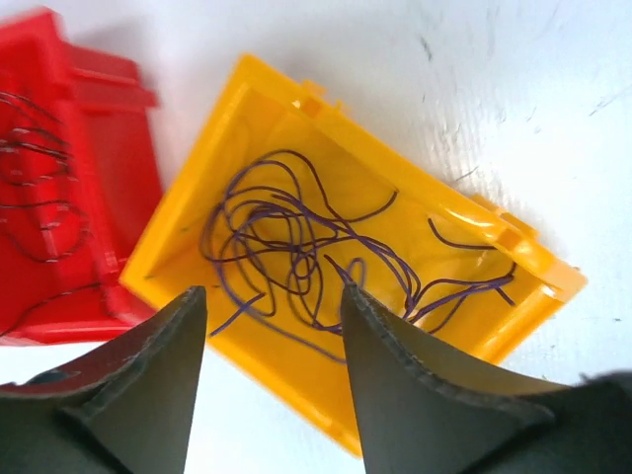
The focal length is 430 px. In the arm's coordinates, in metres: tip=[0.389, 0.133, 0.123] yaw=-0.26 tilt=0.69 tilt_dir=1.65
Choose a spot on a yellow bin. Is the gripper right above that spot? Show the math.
Yellow bin: at (272, 114)
Going straight down, the gripper lands at: (319, 227)
Gap right in the image ≈ -0.022 m
Gap up in the image ≈ 0.062 m
Image right, in the arm's axes = (cos(yaw), sin(yaw)) = (cos(-0.26), sin(-0.26)) = (0.966, -0.257)
Image up, in the arm's axes = (-sin(yaw), cos(yaw)) = (0.257, 0.966)
Move = gap right * image right + gap up * image up = -0.022 * (0.966, -0.257) + 0.062 * (0.257, 0.966) = (-0.005, 0.066) m
Goal = tip + move = (0.389, 0.133) + (-0.005, 0.066) = (0.384, 0.199) m
Distance to move = sqrt((-0.005)^2 + 0.066^2) = 0.066 m
Lined up (within 0.02 m)? 0.066 >= 0.02, so no
